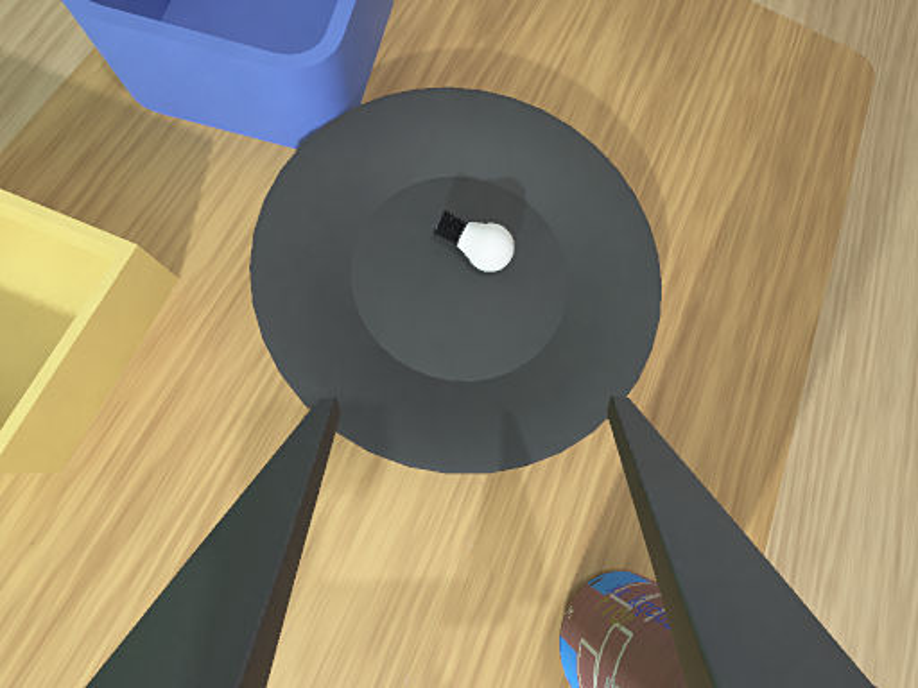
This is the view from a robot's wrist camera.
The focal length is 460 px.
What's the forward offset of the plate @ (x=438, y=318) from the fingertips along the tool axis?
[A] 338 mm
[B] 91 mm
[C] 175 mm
B

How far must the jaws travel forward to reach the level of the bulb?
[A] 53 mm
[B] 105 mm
B

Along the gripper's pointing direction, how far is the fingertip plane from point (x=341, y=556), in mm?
11 mm.

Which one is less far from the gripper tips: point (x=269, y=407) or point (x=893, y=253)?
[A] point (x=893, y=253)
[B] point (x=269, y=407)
B

